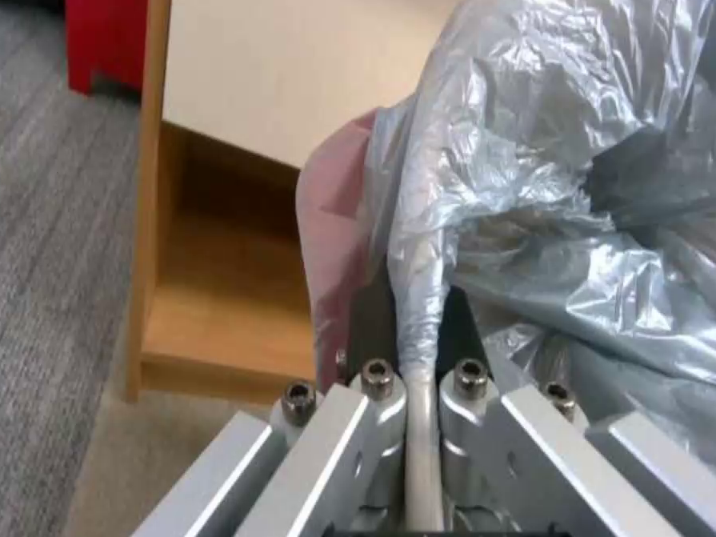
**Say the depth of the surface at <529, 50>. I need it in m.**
0.108 m

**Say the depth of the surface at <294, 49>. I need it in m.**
0.265 m

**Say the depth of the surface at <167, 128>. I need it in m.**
0.324 m

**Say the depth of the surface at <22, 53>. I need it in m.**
0.686 m

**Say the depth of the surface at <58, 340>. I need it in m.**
0.444 m

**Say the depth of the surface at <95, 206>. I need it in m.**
0.570 m

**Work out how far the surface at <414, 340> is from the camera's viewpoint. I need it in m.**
0.102 m

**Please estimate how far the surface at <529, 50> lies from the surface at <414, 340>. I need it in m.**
0.068 m

